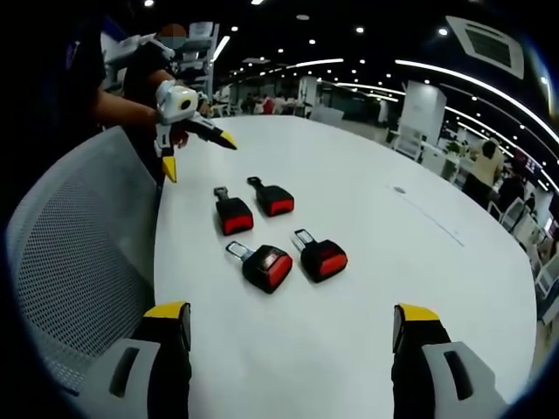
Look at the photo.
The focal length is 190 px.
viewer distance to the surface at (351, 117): 517 centimetres
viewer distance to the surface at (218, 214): 28 centimetres
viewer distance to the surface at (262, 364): 14 centimetres
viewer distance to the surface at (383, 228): 33 centimetres
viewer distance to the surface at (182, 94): 25 centimetres
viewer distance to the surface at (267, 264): 21 centimetres
